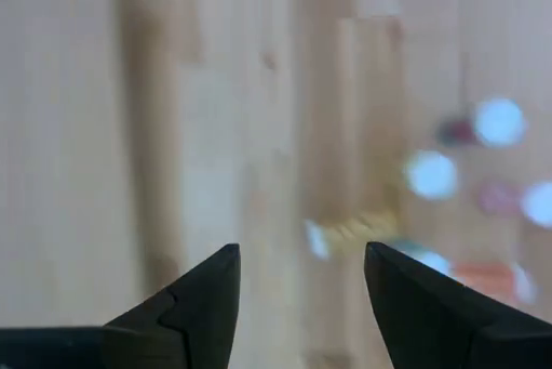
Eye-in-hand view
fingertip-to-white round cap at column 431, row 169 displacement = right by 8.6 centimeters, then up by 0.0 centimeters, then forward by 10.6 centimeters
